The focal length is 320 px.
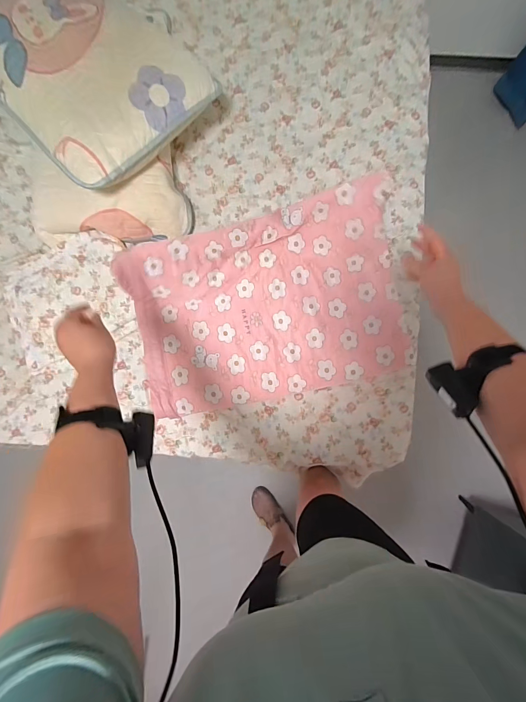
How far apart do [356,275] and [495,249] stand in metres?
0.758

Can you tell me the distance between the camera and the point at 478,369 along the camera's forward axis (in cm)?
38.5

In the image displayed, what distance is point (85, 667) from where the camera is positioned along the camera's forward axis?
19.5cm

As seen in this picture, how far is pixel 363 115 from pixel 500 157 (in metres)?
0.953

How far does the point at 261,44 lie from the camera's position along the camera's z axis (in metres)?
0.862

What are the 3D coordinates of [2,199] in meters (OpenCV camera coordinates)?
(-0.725, -0.421, 0.886)

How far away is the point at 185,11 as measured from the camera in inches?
34.72

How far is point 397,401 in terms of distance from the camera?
0.827 meters

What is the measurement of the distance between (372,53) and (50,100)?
80.6 centimetres

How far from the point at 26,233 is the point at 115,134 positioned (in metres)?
0.412

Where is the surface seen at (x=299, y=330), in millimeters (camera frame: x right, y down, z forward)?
(92, -53, 804)

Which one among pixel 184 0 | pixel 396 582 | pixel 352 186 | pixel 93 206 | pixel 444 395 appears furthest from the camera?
pixel 184 0

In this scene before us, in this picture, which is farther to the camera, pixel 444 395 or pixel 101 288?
pixel 101 288

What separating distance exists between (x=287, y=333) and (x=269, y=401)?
0.608ft

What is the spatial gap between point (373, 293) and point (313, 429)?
377mm

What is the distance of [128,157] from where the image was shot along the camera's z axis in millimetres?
702

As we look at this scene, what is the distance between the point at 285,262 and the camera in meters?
0.810

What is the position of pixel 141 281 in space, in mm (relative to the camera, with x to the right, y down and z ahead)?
(-275, -157, 723)

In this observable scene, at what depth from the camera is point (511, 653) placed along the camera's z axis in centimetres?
18.7

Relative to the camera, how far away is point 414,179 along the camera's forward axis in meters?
0.837

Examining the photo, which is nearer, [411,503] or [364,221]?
[364,221]

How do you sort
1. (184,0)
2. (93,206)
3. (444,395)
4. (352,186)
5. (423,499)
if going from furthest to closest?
1. (423,499)
2. (184,0)
3. (93,206)
4. (352,186)
5. (444,395)
